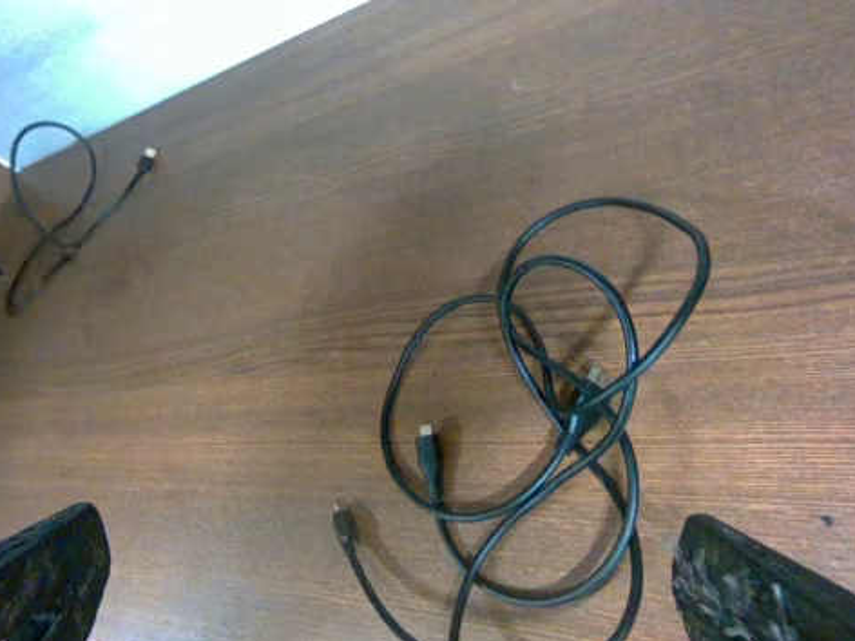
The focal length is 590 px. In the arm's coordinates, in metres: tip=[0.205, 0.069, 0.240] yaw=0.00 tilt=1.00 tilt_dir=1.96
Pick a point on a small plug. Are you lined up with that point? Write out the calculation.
Small plug: pixel (426, 440)
Where the gripper would land, going straight down: (655, 596)
Error right in the picture: about -0.120 m
Error up in the picture: about 0.092 m
Picture right, in the arm's axes = (cos(yaw), sin(yaw)) = (cos(0.00), sin(0.00)) = (1.000, 0.000)
Picture up, in the arm's axes = (-sin(yaw), cos(yaw)) = (0.000, 1.000)
Move = error right * picture right + error up * picture up = -0.120 * (1.000, 0.000) + 0.092 * (0.000, 1.000) = (-0.120, 0.092) m
New position = tip + move = (0.205, 0.069) + (-0.120, 0.092) = (0.085, 0.161) m
Distance to move = sqrt((-0.120)^2 + 0.092^2) = 0.151 m
Lined up (within 0.02 m)? 0.151 >= 0.02, so no
